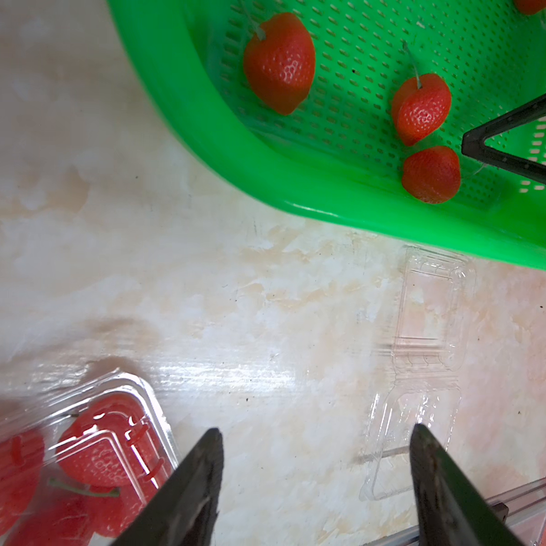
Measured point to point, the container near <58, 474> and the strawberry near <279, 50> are 9in apart.
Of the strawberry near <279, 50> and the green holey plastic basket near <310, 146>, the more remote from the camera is the green holey plastic basket.
